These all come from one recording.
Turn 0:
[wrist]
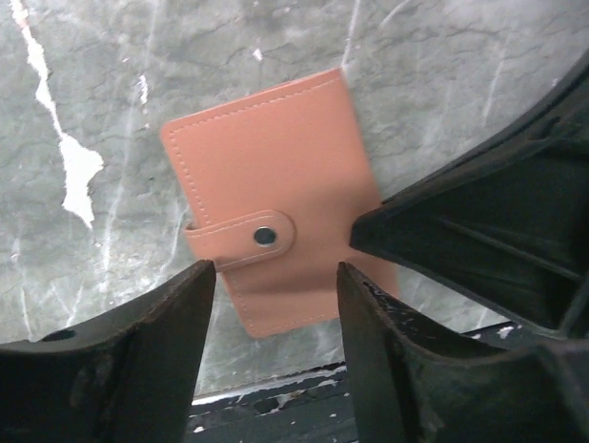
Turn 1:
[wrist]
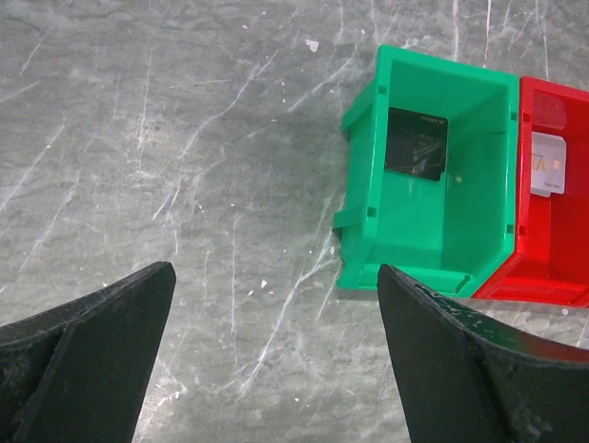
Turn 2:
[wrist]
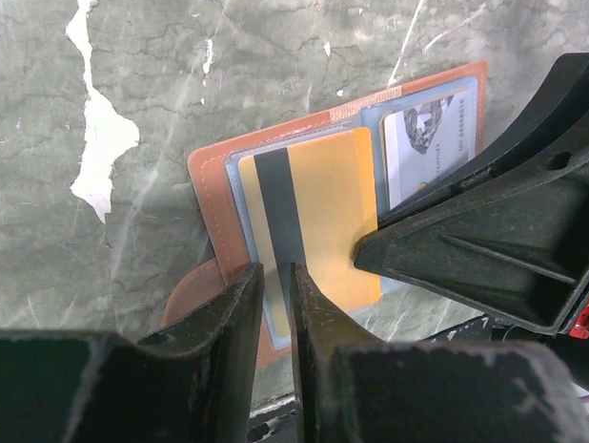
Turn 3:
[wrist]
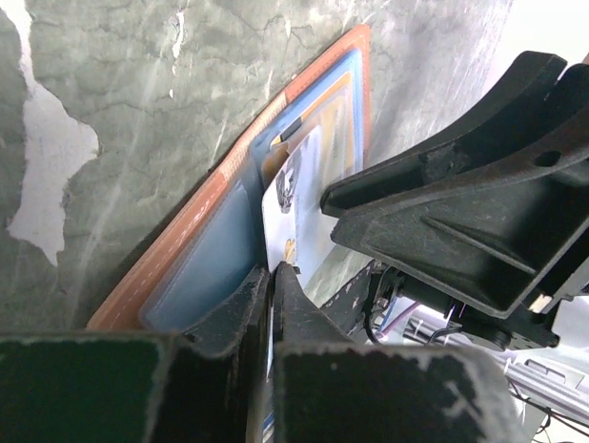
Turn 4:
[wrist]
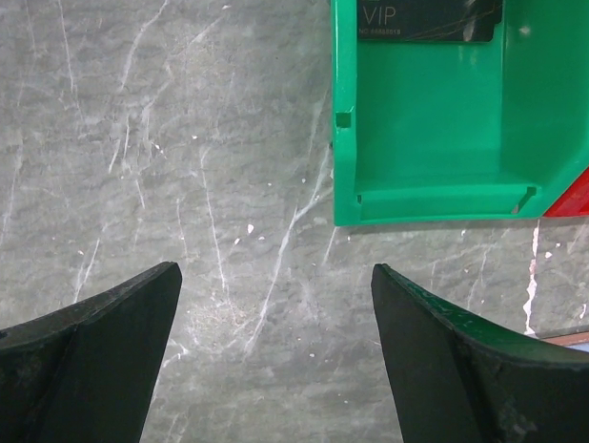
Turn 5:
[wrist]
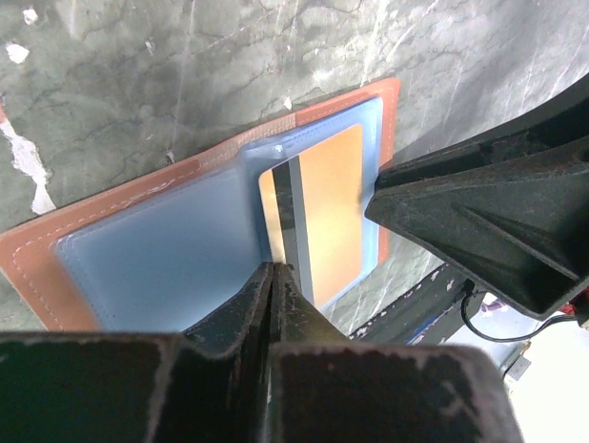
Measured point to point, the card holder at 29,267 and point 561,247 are 17.7 centimetres apart.
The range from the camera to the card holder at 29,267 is 10.4 centimetres.
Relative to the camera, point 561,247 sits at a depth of 13.7 centimetres.
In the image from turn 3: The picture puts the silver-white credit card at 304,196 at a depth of 16.1 centimetres.
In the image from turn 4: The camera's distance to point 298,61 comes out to 24.0 centimetres.
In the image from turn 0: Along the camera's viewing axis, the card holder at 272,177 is 15.2 centimetres out.
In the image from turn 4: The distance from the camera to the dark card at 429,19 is 22.8 centimetres.
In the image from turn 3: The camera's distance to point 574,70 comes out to 16.1 centimetres.
